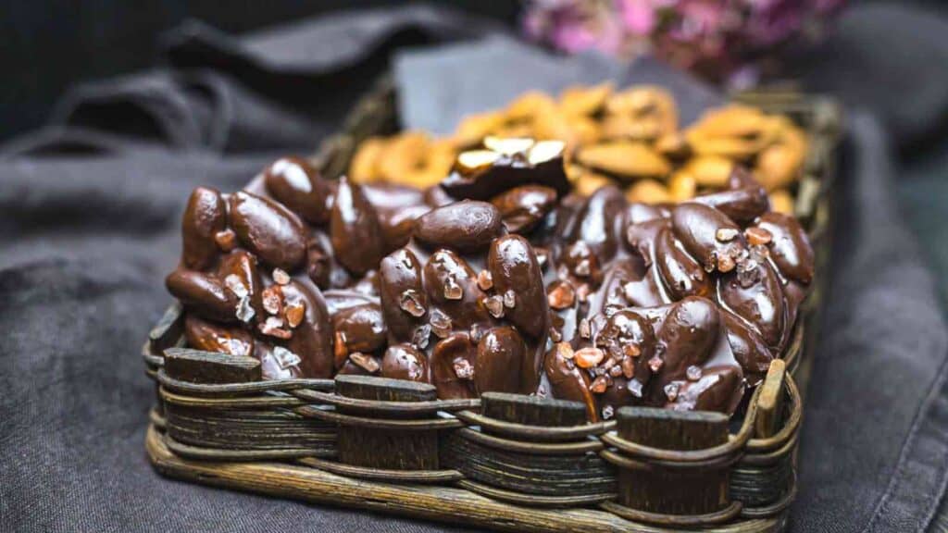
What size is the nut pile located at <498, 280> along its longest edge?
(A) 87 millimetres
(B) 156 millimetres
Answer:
(B) 156 millimetres
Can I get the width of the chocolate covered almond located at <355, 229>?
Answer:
13 millimetres
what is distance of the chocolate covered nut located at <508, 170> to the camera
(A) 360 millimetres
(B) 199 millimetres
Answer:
(A) 360 millimetres
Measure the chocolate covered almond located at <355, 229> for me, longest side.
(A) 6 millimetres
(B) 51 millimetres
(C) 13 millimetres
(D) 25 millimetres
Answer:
(D) 25 millimetres
